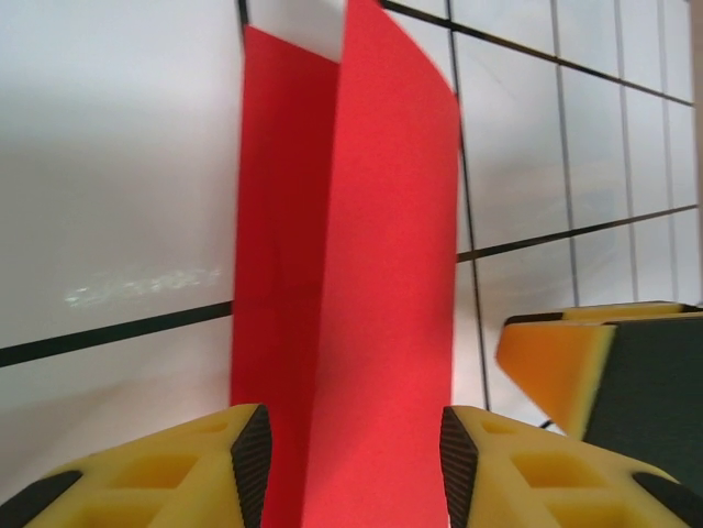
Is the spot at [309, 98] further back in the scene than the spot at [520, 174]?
No.
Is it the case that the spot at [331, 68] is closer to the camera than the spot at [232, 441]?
No.
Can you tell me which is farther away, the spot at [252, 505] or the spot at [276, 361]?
spot at [276, 361]
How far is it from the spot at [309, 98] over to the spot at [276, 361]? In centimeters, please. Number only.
8.3
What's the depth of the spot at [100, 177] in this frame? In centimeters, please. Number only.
10.3
